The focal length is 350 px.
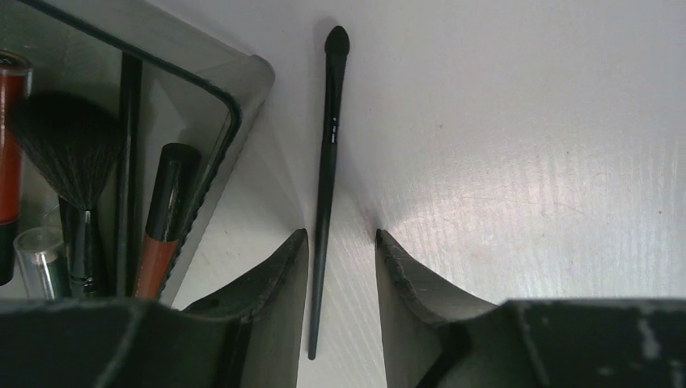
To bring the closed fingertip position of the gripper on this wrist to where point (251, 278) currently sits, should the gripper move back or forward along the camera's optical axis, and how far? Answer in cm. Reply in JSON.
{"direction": "back", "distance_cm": 5.8}

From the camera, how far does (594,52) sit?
0.112 m

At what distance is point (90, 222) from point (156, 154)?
0.036 m

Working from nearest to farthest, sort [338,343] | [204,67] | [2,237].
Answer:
1. [204,67]
2. [2,237]
3. [338,343]

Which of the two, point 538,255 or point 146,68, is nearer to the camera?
point 146,68

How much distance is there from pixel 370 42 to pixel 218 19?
5.0 cm

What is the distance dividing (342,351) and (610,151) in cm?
15.5

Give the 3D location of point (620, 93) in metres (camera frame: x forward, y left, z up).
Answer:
(0.117, -0.094, 0.035)

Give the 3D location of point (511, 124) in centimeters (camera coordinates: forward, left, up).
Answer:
(12.4, -6.0, 2.6)

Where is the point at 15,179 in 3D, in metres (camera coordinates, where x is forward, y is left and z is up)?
(0.130, 0.124, 0.006)

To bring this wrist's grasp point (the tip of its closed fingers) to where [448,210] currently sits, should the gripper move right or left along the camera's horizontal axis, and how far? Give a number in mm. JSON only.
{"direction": "right", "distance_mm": 44}

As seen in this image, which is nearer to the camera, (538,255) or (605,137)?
(605,137)

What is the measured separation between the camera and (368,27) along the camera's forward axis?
0.363 feet

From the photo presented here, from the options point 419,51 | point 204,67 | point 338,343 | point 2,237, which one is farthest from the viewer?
point 338,343

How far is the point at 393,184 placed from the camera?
13.8 centimetres

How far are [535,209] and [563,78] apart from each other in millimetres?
52

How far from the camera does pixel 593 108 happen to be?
0.120 m

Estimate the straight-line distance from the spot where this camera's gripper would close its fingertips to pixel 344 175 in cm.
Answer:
2.8

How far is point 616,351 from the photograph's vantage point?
0.100ft

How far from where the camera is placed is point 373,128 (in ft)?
0.416

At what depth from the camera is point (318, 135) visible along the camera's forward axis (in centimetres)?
12.9

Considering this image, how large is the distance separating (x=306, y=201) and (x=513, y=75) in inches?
3.48

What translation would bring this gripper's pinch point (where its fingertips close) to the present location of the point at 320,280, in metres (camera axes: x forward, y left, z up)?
(0.012, 0.010, -0.022)

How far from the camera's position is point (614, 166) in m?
0.131

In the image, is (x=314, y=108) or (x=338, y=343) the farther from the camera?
(x=338, y=343)

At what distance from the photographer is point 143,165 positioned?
0.135 metres

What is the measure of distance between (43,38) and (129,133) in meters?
0.040
